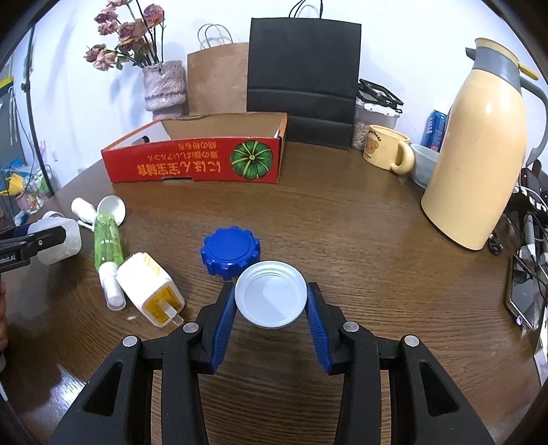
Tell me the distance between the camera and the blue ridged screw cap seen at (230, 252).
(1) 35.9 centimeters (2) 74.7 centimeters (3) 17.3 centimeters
(3) 17.3 centimeters
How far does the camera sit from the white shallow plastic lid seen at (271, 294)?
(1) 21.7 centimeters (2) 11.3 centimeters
(2) 11.3 centimeters
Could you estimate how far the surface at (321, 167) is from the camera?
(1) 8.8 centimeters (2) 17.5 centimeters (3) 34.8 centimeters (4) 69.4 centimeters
(3) 34.8 centimeters
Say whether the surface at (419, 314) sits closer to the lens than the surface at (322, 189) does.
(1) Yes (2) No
(1) Yes
